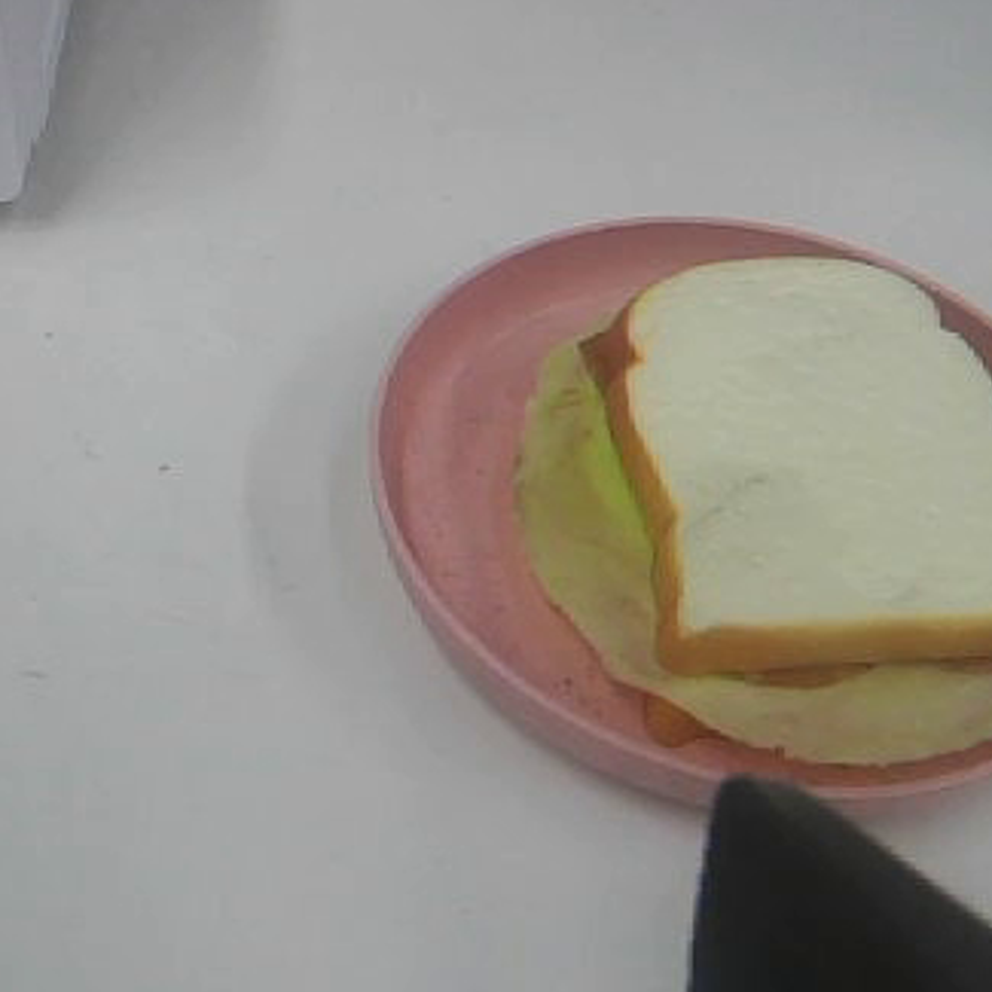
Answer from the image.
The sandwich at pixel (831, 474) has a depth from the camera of 395 millimetres.
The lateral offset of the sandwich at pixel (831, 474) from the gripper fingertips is 148 millimetres right.
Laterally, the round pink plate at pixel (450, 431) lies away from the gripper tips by 58 millimetres right.
